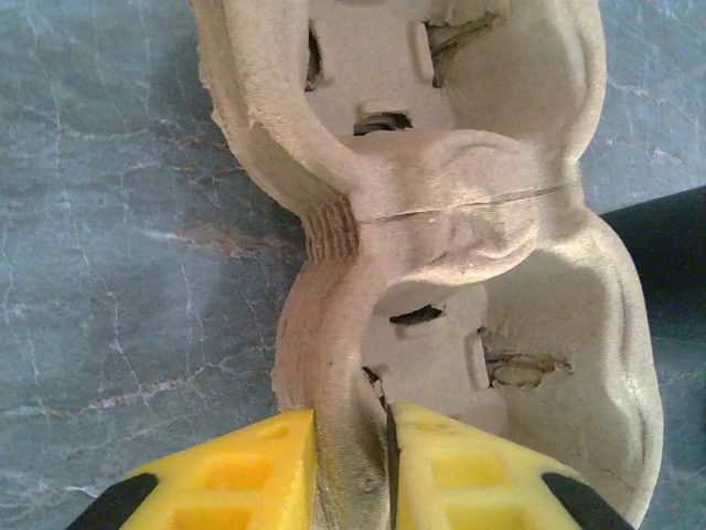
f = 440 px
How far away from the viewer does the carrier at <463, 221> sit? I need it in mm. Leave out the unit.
94

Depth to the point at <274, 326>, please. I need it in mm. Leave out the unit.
157

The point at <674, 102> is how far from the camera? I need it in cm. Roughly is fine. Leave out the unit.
30

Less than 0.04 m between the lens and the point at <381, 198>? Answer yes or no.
no

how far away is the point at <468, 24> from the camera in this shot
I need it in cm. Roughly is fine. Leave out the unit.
13

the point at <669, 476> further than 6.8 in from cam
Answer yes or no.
yes

